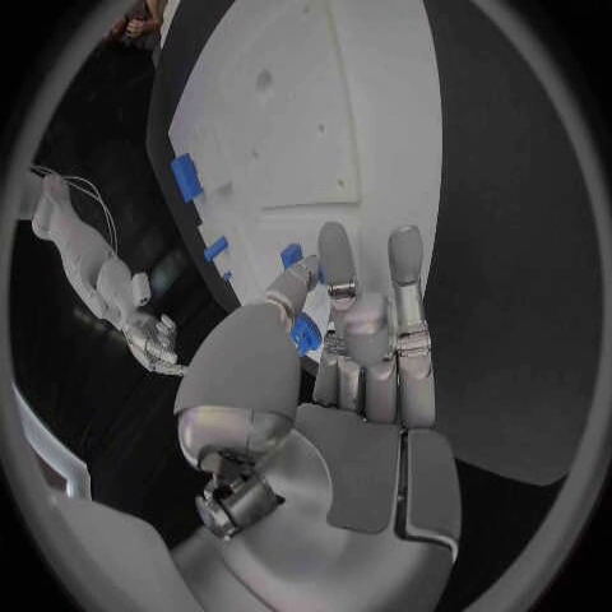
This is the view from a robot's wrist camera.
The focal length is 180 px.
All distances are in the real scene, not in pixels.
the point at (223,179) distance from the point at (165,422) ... 109.9 cm
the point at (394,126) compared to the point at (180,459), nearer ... the point at (394,126)
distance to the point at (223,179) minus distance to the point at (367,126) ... 8.7 cm
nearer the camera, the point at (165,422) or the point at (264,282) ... the point at (264,282)
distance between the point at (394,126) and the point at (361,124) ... 2.0 cm
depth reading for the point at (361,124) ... 7.9 cm
